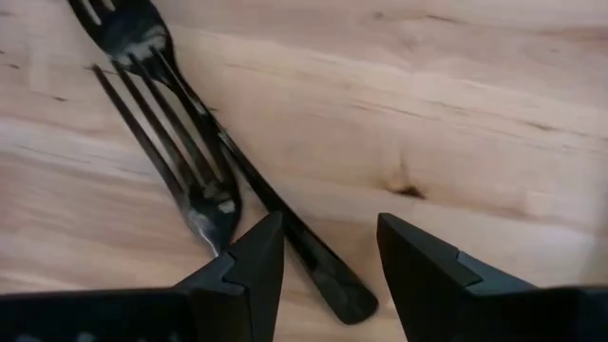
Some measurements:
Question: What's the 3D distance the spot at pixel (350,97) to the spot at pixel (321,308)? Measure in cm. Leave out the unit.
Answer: 8.2

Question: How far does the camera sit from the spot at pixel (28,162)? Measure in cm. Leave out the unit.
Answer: 11.7

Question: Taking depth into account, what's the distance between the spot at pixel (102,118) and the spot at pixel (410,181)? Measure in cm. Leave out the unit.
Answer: 11.7

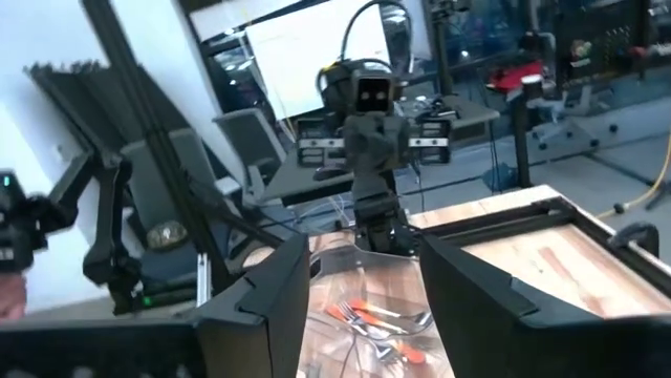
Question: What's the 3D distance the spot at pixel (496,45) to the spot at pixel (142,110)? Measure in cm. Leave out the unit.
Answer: 353.2

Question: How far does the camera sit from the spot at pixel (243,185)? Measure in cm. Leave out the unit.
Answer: 241.0

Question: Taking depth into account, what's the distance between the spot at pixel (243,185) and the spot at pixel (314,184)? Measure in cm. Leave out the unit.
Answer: 144.4

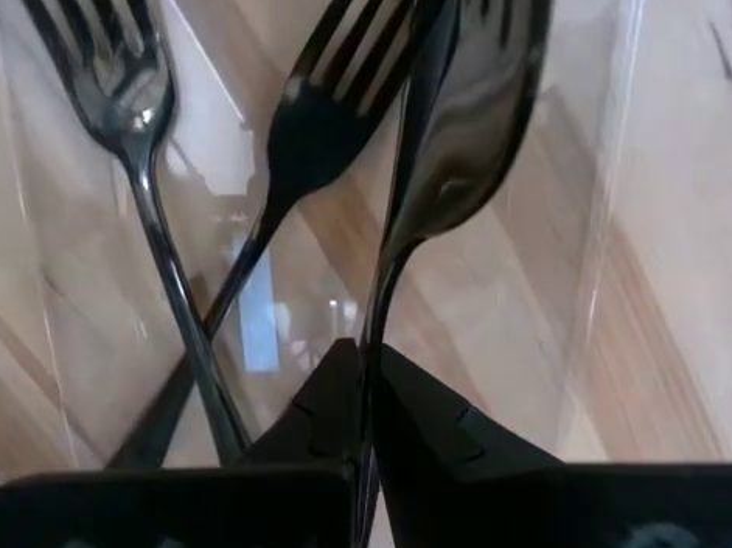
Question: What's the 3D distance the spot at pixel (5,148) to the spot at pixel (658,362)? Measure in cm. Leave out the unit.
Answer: 18.3

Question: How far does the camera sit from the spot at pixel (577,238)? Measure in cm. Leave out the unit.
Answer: 13.7

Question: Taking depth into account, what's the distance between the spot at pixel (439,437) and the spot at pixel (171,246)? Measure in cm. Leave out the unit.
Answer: 8.8

